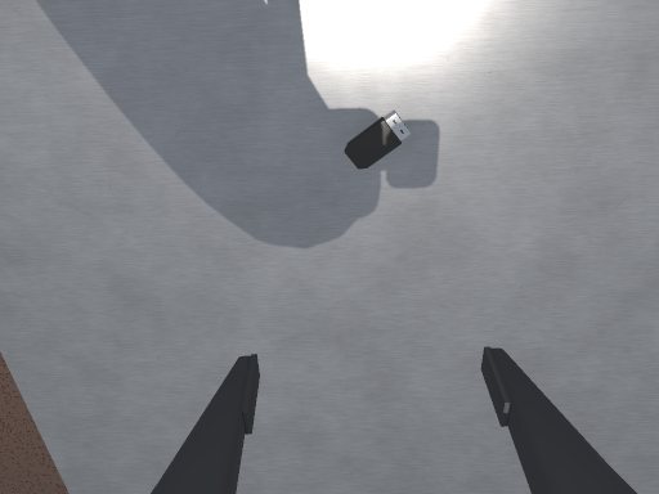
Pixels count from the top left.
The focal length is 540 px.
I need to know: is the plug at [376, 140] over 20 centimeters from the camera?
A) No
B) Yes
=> B
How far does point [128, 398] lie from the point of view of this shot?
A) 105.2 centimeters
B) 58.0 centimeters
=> B
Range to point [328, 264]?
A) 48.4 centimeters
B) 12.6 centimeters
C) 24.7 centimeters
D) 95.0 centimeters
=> A
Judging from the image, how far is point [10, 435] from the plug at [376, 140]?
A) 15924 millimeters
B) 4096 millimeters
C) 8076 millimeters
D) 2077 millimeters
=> D
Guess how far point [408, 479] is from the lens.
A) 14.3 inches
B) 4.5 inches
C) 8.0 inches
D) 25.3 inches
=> D
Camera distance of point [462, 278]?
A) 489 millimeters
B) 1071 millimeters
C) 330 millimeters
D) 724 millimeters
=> A
